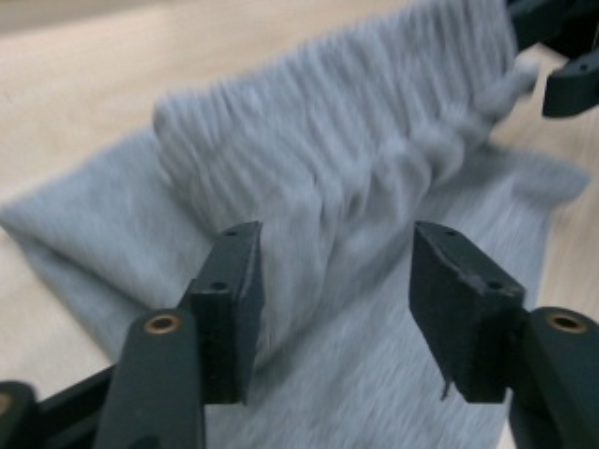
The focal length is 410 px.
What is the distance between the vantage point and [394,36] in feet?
0.59

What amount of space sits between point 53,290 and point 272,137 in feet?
0.31

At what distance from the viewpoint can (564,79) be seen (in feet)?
0.52

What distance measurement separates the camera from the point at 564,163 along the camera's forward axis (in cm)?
28.6

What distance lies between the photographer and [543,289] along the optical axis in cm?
20.6

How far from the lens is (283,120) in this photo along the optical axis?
0.520 ft

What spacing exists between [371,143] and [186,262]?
0.09 metres

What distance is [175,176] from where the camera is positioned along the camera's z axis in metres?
0.15

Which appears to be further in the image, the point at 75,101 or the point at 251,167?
the point at 75,101

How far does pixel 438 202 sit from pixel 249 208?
126 millimetres

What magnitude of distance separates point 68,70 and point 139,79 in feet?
0.12

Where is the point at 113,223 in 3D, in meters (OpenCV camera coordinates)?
(-0.068, 0.000, 0.149)

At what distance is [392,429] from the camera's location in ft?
0.47

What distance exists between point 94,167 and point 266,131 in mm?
70

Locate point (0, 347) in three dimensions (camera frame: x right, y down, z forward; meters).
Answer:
(-0.094, 0.039, 0.128)

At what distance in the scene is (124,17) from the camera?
10.32 inches

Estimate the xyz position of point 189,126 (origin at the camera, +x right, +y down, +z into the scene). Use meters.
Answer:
(-0.037, -0.033, 0.138)

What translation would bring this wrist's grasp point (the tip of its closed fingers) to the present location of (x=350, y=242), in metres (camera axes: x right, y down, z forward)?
(0.010, 0.000, 0.053)

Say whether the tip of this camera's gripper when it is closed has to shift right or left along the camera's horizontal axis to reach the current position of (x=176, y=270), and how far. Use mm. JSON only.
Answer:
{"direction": "left", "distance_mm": 53}

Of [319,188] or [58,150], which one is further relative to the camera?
[58,150]

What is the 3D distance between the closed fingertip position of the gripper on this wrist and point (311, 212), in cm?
3.0

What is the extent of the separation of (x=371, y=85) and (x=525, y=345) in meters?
0.14

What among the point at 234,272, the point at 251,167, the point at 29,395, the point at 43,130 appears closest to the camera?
the point at 29,395

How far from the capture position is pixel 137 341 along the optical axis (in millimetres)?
61

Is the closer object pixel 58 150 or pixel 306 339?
pixel 306 339

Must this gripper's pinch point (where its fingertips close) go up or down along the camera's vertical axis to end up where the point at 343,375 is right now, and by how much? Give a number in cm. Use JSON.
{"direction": "down", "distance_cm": 4.7}

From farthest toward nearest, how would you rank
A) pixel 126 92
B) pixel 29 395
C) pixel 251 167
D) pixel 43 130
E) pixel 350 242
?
1. pixel 126 92
2. pixel 43 130
3. pixel 350 242
4. pixel 251 167
5. pixel 29 395
